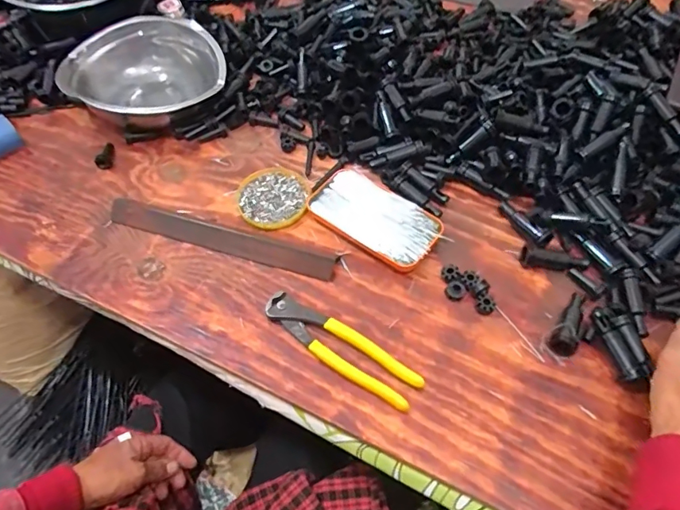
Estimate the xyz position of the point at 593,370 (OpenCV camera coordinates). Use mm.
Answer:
(237, 108, 458)

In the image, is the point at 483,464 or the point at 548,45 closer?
the point at 483,464

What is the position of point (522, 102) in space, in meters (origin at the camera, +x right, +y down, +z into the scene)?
(0.221, -0.185, 0.593)

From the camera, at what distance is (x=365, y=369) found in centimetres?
46.2

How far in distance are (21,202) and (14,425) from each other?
0.73 m

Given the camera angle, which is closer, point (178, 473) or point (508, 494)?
point (508, 494)

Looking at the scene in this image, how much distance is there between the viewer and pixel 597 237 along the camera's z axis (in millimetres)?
520

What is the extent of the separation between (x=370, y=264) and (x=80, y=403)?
847mm

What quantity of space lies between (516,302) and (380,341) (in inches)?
5.76

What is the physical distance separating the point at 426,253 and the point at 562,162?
203mm

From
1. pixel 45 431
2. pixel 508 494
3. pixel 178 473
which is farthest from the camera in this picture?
pixel 45 431

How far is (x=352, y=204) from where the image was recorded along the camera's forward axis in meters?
0.55

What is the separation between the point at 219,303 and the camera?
50.7 cm

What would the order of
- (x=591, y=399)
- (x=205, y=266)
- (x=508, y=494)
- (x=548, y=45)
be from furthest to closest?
(x=548, y=45)
(x=205, y=266)
(x=591, y=399)
(x=508, y=494)

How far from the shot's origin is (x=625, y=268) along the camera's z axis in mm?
491

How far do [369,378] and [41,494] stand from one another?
0.34m

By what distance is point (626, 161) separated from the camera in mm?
562

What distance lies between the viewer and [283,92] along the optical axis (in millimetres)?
672

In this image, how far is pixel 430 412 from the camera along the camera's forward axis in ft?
1.44

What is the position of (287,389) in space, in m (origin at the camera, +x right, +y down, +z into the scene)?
(-0.049, 0.125, 0.454)

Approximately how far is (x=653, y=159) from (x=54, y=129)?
75.9 centimetres

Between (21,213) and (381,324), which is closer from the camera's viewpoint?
(381,324)

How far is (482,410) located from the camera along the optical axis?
1.436ft
